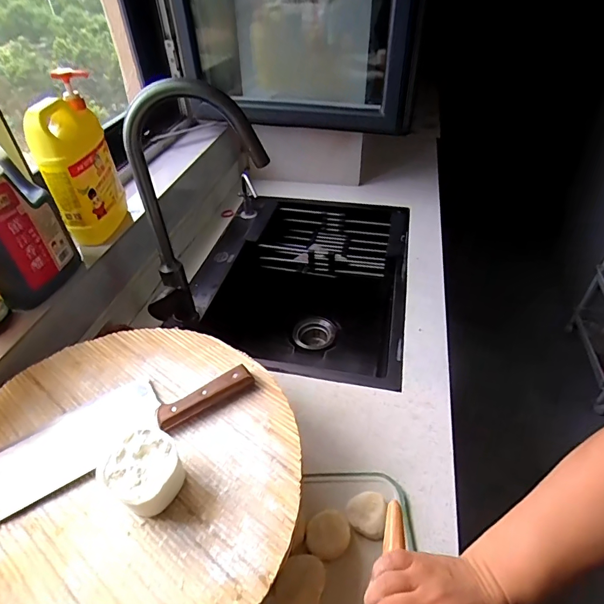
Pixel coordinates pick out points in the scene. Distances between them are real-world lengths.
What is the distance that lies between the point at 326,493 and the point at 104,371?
0.35 metres

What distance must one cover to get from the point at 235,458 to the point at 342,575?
0.19 metres

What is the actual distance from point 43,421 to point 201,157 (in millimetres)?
912

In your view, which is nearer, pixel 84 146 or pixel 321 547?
pixel 321 547

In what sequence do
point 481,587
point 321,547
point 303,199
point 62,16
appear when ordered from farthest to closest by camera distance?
1. point 62,16
2. point 303,199
3. point 321,547
4. point 481,587

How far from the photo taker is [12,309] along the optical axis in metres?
0.64

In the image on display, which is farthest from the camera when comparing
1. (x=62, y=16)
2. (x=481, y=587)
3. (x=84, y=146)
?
(x=62, y=16)

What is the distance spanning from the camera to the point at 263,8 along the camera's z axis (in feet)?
4.09

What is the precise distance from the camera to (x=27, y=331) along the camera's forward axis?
645mm

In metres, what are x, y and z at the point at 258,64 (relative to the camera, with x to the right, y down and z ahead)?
(-0.158, -0.863, 1.503)

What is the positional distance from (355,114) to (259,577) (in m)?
0.98

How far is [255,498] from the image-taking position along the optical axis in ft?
1.43

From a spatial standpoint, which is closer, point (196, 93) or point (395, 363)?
point (196, 93)

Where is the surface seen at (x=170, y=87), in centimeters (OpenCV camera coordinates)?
(-17.0, -27.8, 53.5)

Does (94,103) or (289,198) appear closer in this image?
(289,198)

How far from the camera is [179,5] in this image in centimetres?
106.8

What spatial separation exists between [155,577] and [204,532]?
0.06 metres

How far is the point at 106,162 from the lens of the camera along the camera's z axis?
0.79 meters

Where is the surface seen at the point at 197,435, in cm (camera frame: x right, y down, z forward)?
(-12.6, 16.1, 49.7)

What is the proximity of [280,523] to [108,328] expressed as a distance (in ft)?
1.69

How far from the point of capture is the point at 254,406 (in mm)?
525

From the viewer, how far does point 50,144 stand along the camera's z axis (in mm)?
653

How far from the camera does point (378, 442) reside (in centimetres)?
62.4
